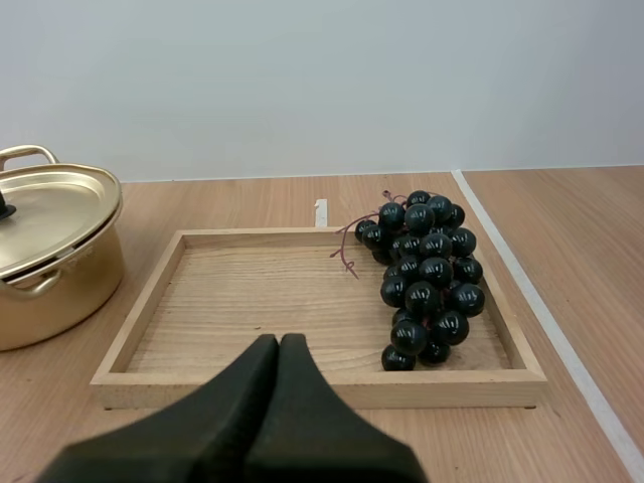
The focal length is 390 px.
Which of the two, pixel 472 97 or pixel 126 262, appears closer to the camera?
pixel 126 262

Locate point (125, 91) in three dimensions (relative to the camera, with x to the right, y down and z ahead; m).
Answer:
(-0.217, -0.169, 0.422)

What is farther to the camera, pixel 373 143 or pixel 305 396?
pixel 373 143

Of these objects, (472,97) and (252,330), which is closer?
(252,330)

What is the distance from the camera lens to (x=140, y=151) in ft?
1.524

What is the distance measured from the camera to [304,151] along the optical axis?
46.4cm

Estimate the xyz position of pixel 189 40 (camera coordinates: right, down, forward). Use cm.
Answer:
(-13.6, -20.7, 39.2)

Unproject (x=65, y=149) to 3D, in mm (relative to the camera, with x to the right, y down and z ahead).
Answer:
(-310, -115, 463)

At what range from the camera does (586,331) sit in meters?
0.270

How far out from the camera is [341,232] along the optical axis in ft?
1.120

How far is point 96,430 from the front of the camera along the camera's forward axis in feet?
0.743

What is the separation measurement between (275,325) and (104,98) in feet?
1.109

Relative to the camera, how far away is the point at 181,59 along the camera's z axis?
40.2 centimetres

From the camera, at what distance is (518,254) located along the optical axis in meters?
0.343

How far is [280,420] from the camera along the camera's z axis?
0.209 feet

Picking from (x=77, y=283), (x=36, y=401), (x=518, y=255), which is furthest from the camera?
(x=518, y=255)

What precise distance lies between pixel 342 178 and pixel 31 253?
32.1cm

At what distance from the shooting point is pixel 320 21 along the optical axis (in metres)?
0.381

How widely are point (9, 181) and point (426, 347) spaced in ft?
1.202

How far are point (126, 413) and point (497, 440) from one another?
0.216 m

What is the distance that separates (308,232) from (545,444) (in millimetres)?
223

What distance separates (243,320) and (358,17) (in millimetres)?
308

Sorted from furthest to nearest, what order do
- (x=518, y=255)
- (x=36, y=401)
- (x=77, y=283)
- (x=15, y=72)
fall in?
1. (x=15, y=72)
2. (x=518, y=255)
3. (x=77, y=283)
4. (x=36, y=401)
